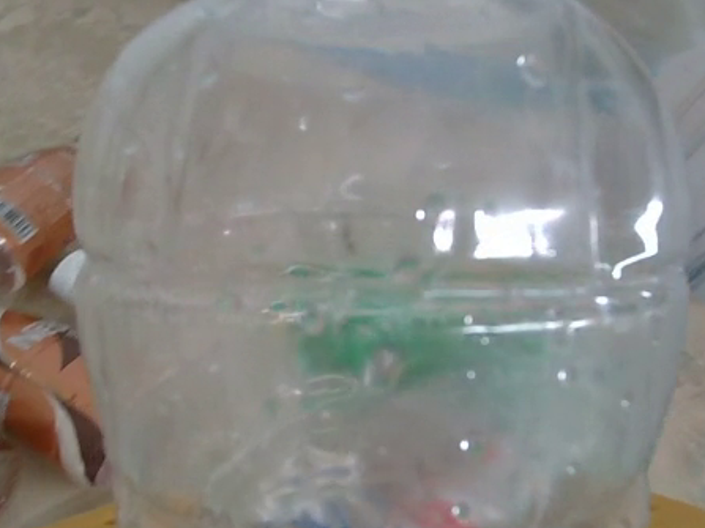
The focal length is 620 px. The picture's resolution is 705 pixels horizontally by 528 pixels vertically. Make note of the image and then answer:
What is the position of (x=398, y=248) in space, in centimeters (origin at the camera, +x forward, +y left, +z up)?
(8.2, -0.6, 0.2)

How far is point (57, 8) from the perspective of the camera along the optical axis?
22.20 inches

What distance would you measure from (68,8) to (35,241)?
33.0 cm

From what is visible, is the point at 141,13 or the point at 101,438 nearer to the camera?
the point at 101,438

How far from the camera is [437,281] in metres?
0.085

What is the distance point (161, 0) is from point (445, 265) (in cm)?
64.9

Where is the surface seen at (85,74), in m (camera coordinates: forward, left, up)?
(0.521, 0.222, 0.158)

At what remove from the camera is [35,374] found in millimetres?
286

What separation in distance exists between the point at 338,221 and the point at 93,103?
1.589 feet

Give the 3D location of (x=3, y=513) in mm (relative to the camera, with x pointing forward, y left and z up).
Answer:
(292, 167, -119)

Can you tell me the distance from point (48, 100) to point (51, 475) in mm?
304

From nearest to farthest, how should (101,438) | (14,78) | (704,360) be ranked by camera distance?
(101,438) → (14,78) → (704,360)

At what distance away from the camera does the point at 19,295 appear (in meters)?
0.347

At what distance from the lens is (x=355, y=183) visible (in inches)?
3.23

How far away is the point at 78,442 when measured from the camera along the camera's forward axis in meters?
0.277

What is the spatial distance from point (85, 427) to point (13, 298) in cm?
11.1

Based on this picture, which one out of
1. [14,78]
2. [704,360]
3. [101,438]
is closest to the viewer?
[101,438]

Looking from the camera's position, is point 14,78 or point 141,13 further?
point 141,13

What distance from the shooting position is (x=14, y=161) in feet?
1.196

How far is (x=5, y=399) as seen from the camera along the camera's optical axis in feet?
0.932

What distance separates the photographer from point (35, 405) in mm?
281

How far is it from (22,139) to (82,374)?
240 mm
